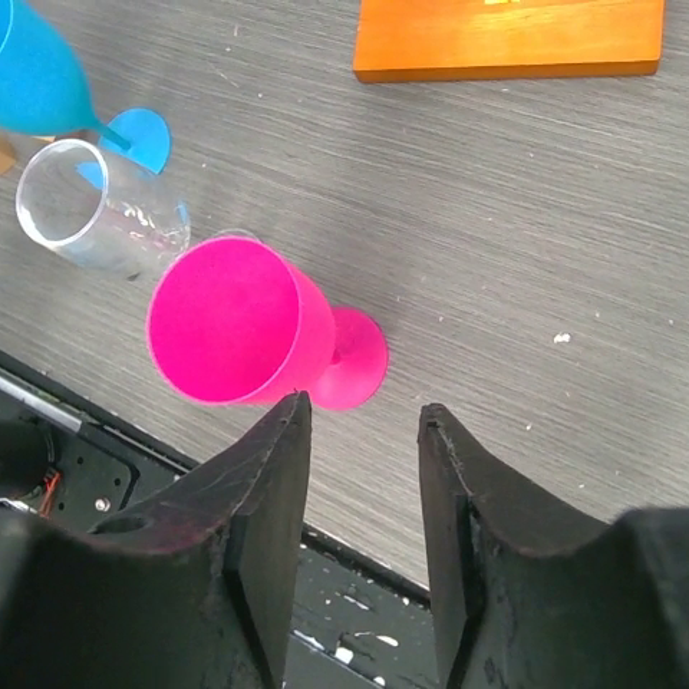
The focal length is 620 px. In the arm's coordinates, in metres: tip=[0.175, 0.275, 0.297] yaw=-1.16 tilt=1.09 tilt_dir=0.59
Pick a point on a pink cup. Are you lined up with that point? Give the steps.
Pink cup: pixel (250, 338)
Where the gripper would land, going straight down: (501, 442)
Error right in the image ≈ -0.128 m
Error up in the image ≈ 0.058 m
Image right, in the arm's axes = (cos(yaw), sin(yaw)) = (cos(-1.16), sin(-1.16)) = (0.399, -0.917)
Image up, in the arm's axes = (-sin(yaw), cos(yaw)) = (0.917, 0.399)
Move = error right × image right + error up × image up = -0.128 × (0.399, -0.917) + 0.058 × (0.917, 0.399) = (0.002, 0.141) m
Goal = tip + move = (0.175, 0.275) + (0.002, 0.141) = (0.177, 0.416) m
Length of the move = √(0.002² + 0.141²) = 0.141 m
Lined up (within 0.02 m)? 0.141 ≥ 0.02, so no
